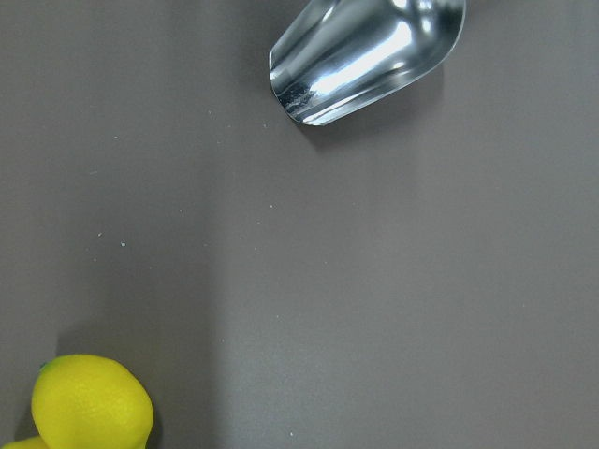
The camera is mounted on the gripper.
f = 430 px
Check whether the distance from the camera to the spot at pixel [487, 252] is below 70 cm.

Yep

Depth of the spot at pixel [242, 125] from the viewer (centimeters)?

Somewhere near 33.9 cm.

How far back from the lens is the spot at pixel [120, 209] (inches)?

That's 13.3 in.

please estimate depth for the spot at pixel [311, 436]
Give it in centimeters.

34.6 cm, roughly.

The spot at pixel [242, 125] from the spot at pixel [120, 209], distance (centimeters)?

The distance is about 11.5 cm.

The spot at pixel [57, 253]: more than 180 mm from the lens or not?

Yep

